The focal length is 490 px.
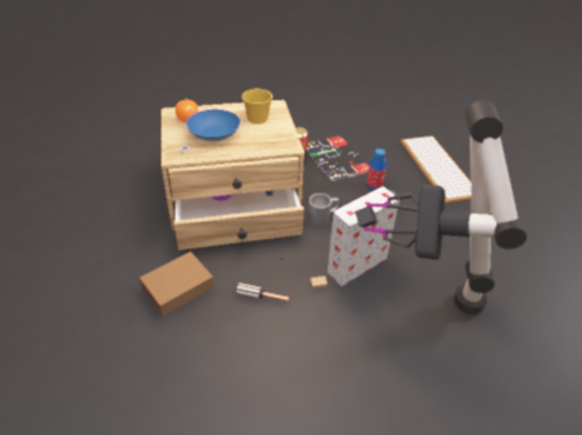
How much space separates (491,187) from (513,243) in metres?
0.12

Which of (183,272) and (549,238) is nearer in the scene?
(183,272)

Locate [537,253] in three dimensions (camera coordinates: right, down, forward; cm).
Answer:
(71.1, 10.3, 140.5)

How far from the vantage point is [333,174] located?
5.374ft

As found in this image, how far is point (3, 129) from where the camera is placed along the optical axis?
1.80 m

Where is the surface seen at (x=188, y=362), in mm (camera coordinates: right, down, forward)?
(-228, 324, 1130)

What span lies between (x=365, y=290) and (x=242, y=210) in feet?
1.47

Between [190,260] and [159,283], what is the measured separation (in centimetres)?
10.1

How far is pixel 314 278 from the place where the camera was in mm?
1300

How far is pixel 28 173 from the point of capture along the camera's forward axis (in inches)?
63.68

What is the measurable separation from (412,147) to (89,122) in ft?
3.99

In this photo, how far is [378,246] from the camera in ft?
4.27

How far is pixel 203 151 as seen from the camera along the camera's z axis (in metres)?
1.33

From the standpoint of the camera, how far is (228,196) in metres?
1.52

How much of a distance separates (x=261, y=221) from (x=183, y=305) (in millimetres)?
302

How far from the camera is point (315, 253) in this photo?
1.39m

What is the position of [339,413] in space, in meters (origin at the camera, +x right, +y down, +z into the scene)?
(0.102, 0.408, 1.050)

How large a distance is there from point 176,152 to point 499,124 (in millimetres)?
824

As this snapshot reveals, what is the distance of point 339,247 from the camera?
4.040 feet
